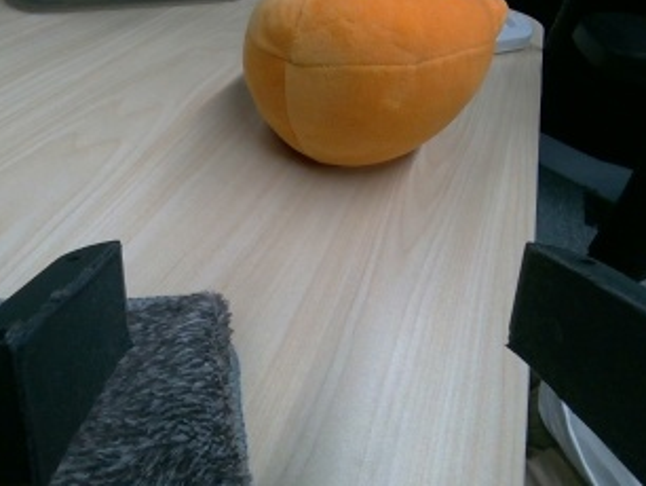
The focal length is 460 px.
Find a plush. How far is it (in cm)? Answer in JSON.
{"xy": [370, 47], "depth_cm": 20.0}
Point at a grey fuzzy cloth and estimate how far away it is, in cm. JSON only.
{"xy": [159, 436], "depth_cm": 13.1}
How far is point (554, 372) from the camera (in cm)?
8.6
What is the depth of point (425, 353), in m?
0.20
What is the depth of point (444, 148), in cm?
30.8
